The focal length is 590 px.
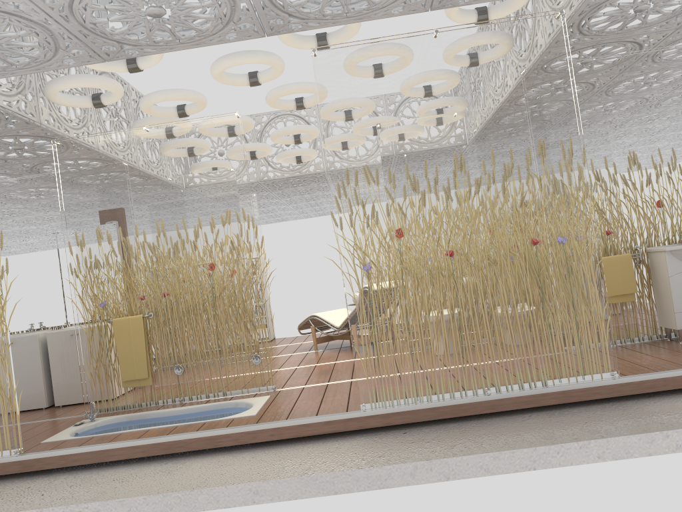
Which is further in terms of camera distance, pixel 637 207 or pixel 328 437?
pixel 637 207

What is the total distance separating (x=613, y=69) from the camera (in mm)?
5352

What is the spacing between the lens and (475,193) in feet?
13.6

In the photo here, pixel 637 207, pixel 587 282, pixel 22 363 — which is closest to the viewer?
pixel 587 282

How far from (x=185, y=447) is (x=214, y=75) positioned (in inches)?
132

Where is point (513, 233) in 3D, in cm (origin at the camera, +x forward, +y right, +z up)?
(412, 121, 16)

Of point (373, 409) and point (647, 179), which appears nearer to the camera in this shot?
point (373, 409)

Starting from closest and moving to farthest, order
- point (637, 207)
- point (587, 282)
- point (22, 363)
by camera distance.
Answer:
point (587, 282), point (637, 207), point (22, 363)

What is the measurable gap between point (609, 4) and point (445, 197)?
7.13 ft

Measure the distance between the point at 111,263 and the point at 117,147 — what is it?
1090 mm

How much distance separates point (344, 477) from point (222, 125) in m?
3.43

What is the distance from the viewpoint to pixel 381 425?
4.15 m

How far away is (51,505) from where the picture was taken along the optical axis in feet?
11.7

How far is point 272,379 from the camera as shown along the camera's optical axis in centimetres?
543

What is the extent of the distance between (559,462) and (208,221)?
3.58m

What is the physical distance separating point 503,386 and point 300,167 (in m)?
7.17

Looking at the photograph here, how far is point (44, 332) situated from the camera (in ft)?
20.9

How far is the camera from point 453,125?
416cm

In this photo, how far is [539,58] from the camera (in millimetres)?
4145

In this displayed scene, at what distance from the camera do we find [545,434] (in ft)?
11.9

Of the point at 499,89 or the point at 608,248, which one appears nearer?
the point at 499,89

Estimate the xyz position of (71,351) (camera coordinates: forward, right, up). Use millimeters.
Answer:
(6221, -2837, -1000)

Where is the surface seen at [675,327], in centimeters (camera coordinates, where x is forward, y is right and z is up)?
(499, 283, -60)
